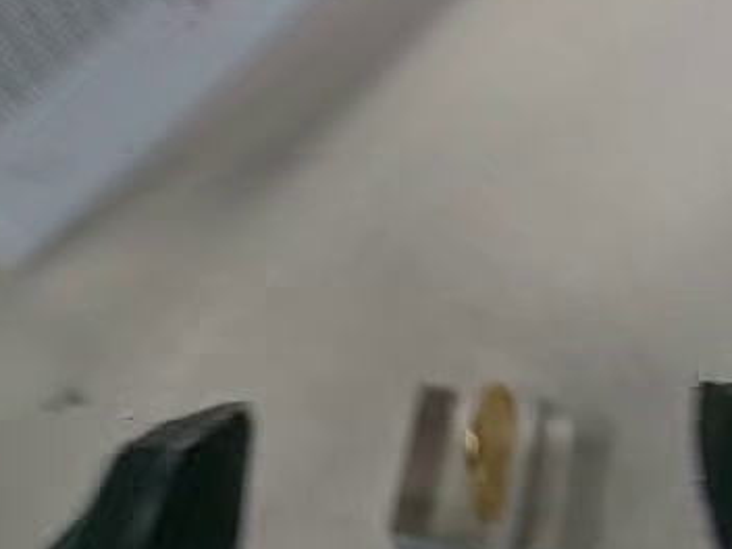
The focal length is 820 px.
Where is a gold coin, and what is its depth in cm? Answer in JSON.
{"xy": [489, 437], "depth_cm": 14.7}
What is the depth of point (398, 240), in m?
0.191
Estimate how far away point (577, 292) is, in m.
0.178
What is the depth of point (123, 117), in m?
0.189
